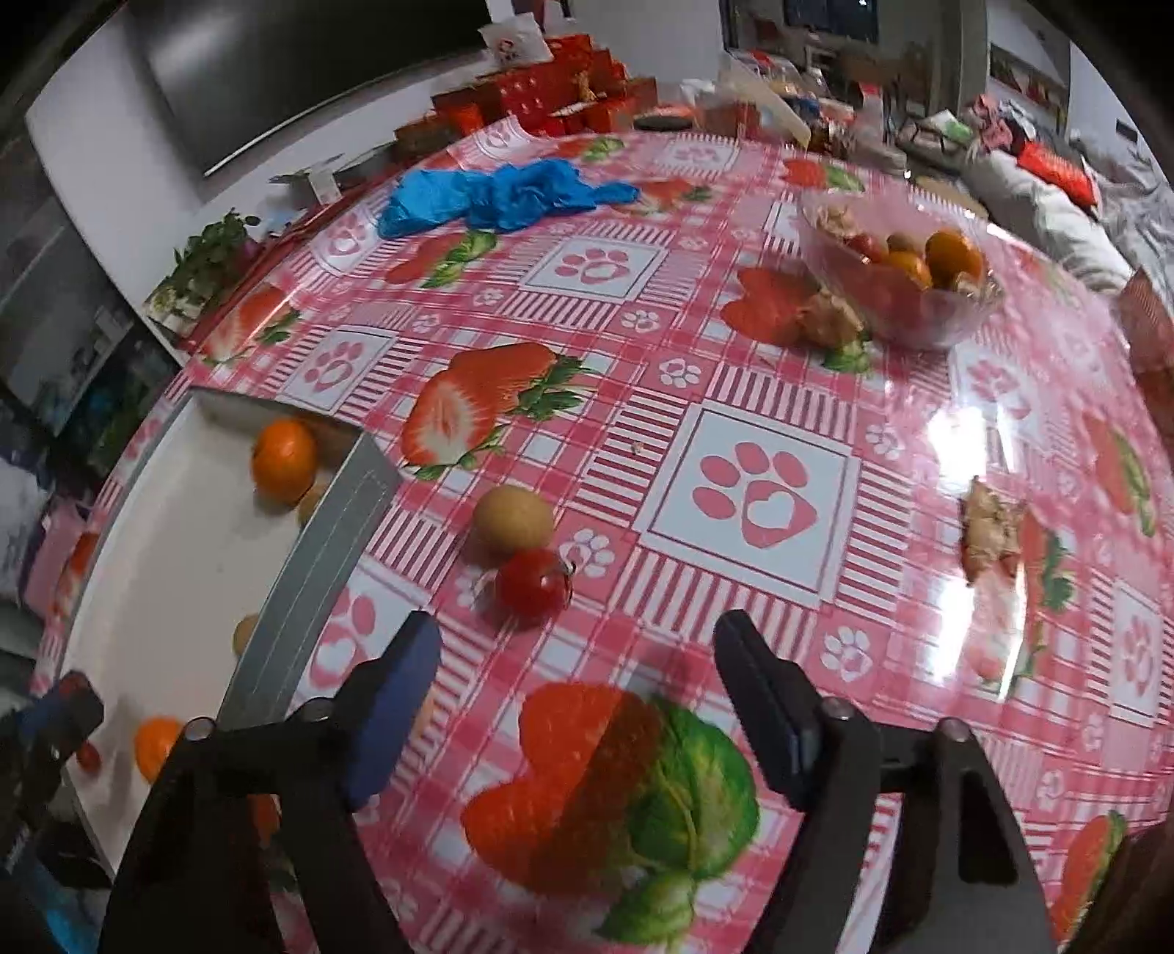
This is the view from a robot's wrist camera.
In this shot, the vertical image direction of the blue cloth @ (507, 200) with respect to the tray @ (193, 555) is up.
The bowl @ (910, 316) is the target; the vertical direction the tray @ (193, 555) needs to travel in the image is up.
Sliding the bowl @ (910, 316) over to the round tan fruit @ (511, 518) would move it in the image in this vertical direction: down.
